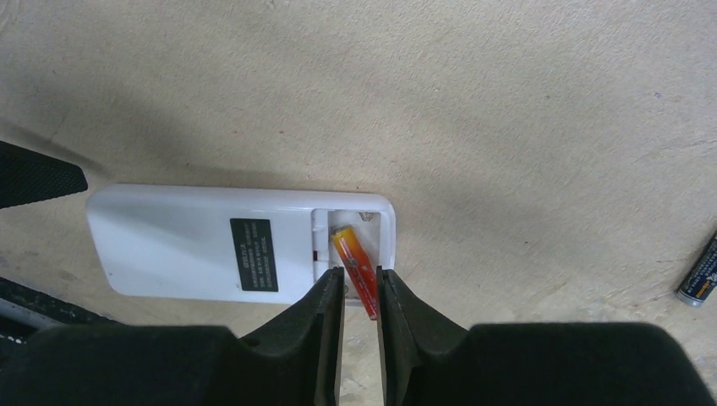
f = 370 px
Suppose the reddish-orange battery at (357, 262) and the dark battery at (697, 279) swapped positions. From the camera's view, which side of the reddish-orange battery at (357, 262) would the dark battery at (697, 279) sit on, right or left?
Options: left | right
left
Starting from the middle of the photo, should the arm slide left or right to avoid the dark battery at (697, 279)?
Options: right | left
left
